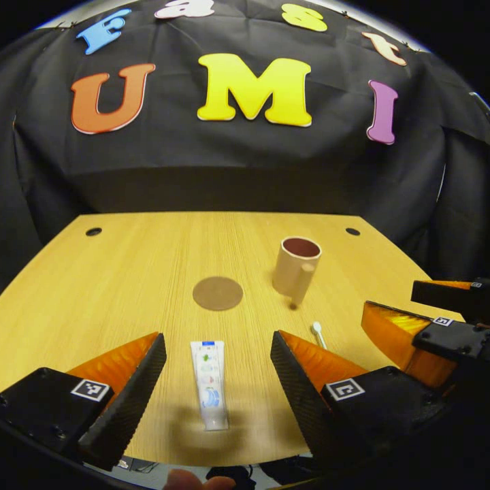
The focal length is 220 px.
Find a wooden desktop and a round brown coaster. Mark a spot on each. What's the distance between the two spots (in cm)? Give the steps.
Wooden desktop: pixel (108, 286), depth ~ 37.8 cm
Round brown coaster: pixel (218, 293), depth ~ 37.9 cm
Gap across the image ~ 21.4 cm
Depth gap = 37.9 - 37.8 = 0.1 cm
Total distance = sqrt(gap across the image**2 + depth gap**2) = sqrt(21.4**2 + 0.1**2) = 21.4 cm
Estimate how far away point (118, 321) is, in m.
0.31
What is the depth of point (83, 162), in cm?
53.3
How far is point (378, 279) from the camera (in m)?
0.40
